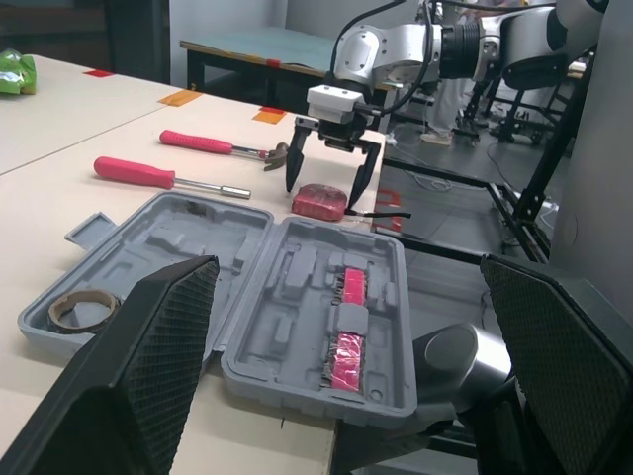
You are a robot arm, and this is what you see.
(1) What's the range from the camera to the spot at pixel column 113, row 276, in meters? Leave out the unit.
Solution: 0.282
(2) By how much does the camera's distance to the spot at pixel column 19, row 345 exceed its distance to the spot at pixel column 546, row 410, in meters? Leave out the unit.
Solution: 0.154
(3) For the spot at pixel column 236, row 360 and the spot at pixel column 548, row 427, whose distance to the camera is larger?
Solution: spot at pixel column 236, row 360
